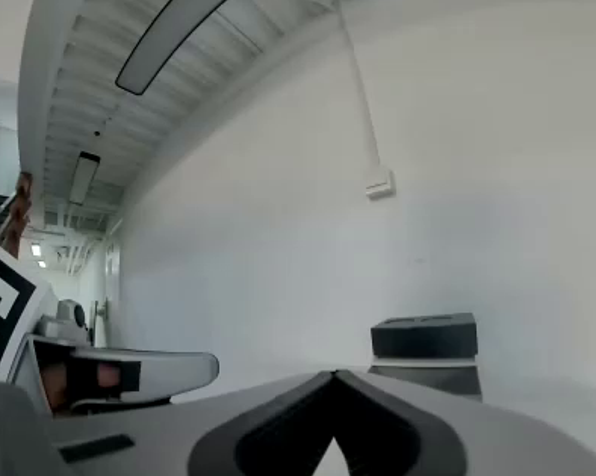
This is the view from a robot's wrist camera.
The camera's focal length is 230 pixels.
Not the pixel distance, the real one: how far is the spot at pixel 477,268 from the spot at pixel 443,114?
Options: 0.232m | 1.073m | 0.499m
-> 0.499m
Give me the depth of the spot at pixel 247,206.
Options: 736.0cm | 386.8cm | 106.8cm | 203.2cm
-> 106.8cm
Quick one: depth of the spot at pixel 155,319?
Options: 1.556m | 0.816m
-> 1.556m
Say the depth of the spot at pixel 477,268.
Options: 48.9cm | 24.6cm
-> 48.9cm
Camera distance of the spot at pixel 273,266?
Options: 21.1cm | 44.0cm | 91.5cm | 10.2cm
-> 91.5cm
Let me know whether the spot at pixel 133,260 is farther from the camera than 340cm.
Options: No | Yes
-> No
